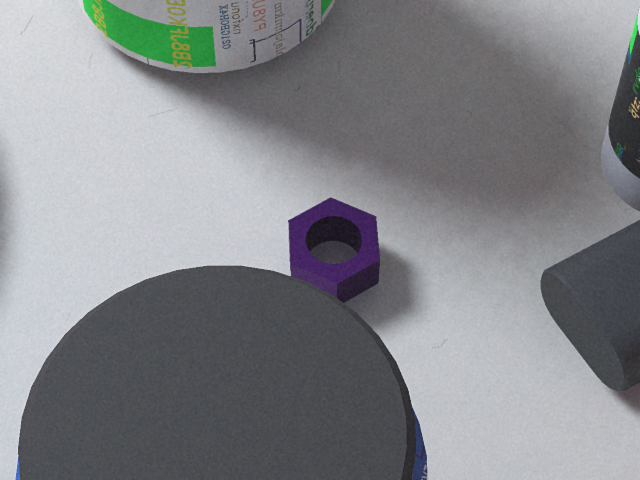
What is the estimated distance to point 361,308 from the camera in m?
0.451

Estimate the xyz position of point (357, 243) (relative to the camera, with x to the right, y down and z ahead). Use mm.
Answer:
(11, 1, 456)

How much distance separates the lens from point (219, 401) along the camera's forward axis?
1.047 feet

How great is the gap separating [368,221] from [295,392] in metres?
0.137

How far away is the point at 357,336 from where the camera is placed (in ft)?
1.074

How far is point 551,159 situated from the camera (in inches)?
18.87

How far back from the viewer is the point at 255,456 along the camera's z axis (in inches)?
12.31

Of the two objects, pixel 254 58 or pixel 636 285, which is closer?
pixel 636 285

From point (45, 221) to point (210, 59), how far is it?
7.2 centimetres

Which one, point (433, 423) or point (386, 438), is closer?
point (386, 438)

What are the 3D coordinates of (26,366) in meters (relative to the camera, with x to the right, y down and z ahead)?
(-0.083, 0.036, 0.440)

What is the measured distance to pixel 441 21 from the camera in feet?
1.669

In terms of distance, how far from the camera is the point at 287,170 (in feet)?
1.564

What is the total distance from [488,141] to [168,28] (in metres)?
0.105

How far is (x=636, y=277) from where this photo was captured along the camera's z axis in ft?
1.411

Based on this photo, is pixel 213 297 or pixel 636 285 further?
pixel 636 285

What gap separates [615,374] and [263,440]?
0.145 metres
